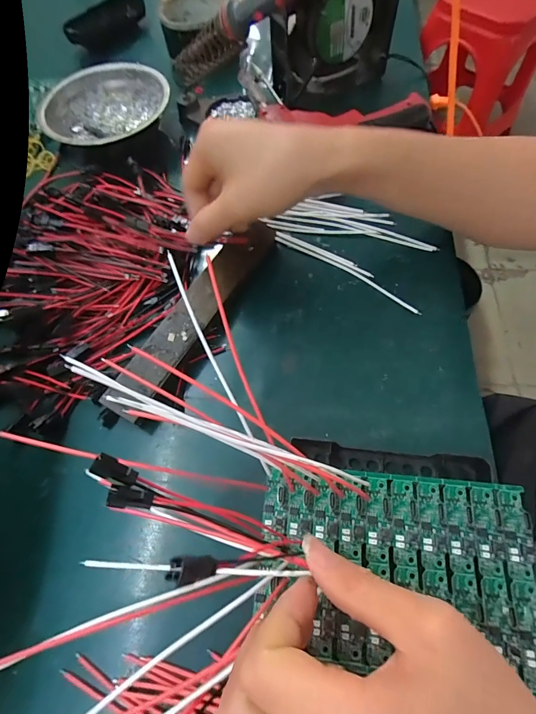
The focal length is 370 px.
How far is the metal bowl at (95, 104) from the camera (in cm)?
38.7
